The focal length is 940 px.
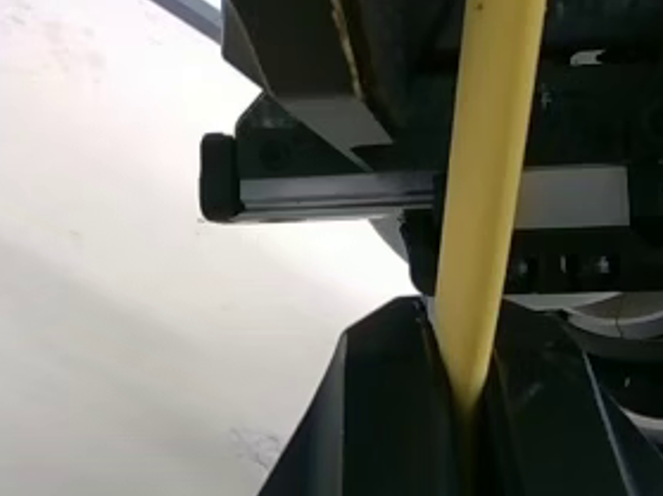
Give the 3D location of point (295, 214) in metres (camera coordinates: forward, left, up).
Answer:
(0.134, 0.005, 0.005)

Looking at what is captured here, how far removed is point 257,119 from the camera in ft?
0.43

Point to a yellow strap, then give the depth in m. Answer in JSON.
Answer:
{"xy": [512, 22], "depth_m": 0.067}

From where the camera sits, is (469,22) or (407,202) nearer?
(469,22)

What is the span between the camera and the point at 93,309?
32.8 cm

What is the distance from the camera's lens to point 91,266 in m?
0.35

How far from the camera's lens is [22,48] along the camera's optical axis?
47.6 cm

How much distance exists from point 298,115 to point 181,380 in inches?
9.89

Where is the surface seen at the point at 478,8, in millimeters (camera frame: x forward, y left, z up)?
(67, -11, 17)

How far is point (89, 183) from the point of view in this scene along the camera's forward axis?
15.77 inches

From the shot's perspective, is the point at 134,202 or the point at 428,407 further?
the point at 134,202

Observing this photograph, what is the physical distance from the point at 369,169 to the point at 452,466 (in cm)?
6.3

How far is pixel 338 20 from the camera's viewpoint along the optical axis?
2.90 inches

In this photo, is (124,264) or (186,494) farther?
(124,264)

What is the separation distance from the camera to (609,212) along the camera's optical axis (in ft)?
0.40

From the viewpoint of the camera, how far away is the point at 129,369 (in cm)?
31.4

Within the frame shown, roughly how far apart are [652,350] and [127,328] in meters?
0.18
